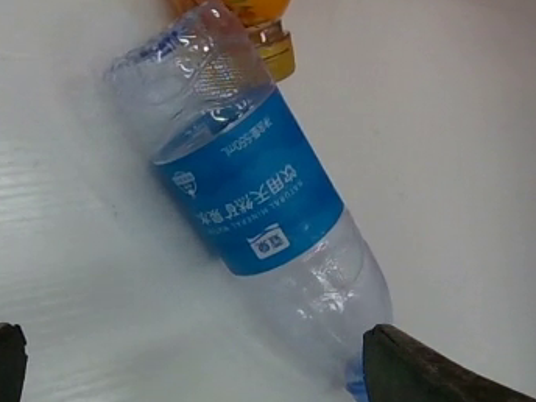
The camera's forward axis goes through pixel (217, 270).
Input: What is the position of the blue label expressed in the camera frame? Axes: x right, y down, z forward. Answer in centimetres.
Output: (1.6, -3.2, 25.3)
